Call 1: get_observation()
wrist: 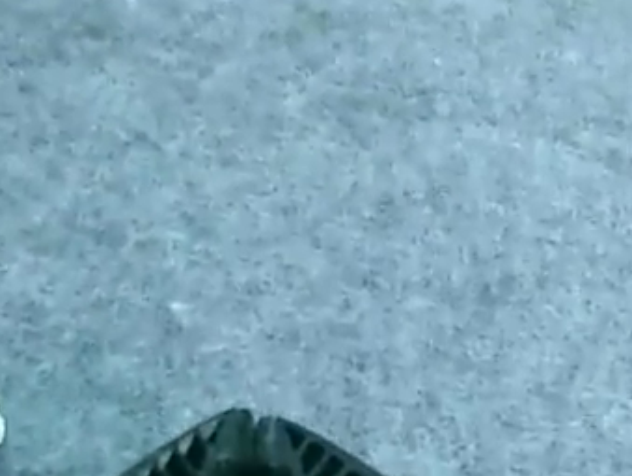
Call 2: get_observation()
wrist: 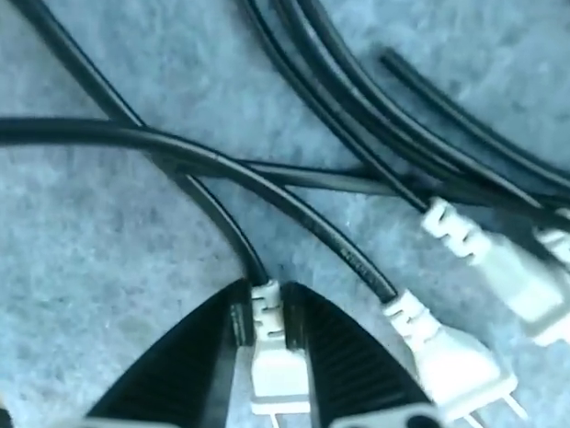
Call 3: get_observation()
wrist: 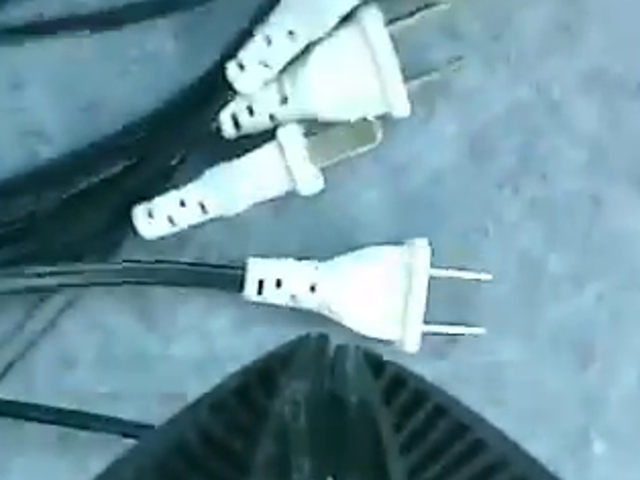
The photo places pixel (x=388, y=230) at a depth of 8.0 inches.
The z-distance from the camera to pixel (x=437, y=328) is 8.1 inches.
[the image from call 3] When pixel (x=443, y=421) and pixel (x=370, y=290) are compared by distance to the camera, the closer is pixel (x=443, y=421).
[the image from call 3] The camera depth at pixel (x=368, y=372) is 4.8 inches.
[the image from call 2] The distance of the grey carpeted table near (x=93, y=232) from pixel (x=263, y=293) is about 2.5 inches.
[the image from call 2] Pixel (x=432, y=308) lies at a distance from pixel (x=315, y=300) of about 1.9 inches.
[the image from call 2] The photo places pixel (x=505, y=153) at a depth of 4.6 inches.
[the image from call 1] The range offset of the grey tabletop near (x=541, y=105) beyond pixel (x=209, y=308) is 1.3 inches.
